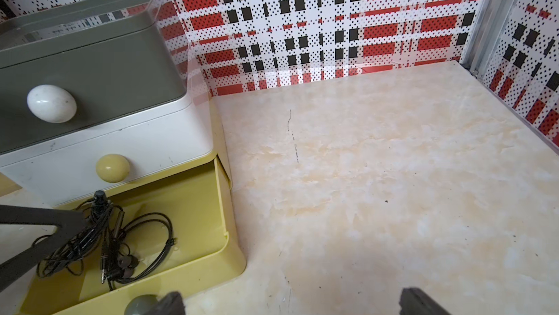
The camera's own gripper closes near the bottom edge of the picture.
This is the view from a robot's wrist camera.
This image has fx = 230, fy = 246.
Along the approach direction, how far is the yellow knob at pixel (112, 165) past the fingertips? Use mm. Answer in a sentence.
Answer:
The along-axis distance from the fingertips to the yellow knob at pixel (112, 165) works out to 154 millimetres.
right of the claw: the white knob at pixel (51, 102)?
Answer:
No.
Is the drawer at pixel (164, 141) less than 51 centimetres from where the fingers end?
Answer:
Yes.
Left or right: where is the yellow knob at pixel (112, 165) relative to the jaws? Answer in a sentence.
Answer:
Aligning the TCP with the yellow knob at pixel (112, 165) requires a shift to the left.
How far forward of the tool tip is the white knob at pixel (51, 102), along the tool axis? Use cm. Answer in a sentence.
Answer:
Along where the gripper points, the separation between its tips and the white knob at pixel (51, 102) is 12.7 centimetres.
